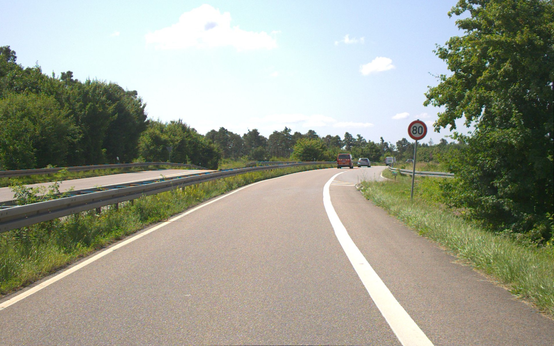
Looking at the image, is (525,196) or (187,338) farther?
(525,196)

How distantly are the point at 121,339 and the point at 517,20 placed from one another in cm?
1453

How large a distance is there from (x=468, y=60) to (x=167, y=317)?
48.2 ft

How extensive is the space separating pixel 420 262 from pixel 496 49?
8566mm

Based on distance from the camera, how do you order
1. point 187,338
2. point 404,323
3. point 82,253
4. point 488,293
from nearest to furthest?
point 187,338 → point 404,323 → point 488,293 → point 82,253

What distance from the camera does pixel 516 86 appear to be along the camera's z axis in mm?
20837

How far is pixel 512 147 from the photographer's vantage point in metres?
20.7

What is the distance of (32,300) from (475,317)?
14.7 feet

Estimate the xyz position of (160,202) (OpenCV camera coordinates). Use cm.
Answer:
(-264, 76, 2279)

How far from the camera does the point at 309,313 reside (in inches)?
376

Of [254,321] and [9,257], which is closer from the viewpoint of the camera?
[254,321]

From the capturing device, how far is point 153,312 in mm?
9537

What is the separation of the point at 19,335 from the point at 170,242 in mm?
8628

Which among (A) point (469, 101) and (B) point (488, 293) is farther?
(A) point (469, 101)

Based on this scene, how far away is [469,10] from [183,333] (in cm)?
1600

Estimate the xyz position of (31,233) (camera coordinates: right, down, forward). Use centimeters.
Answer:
(-367, 95, 1491)

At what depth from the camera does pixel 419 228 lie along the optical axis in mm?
21106

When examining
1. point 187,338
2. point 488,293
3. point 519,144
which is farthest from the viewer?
point 519,144

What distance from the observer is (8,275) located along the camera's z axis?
11296 millimetres

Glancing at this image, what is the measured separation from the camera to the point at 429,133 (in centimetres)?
2976

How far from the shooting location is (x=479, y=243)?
15128 mm

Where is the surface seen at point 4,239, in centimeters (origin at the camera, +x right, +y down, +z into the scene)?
(-388, 99, 1417)

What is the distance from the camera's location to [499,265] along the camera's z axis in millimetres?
12961
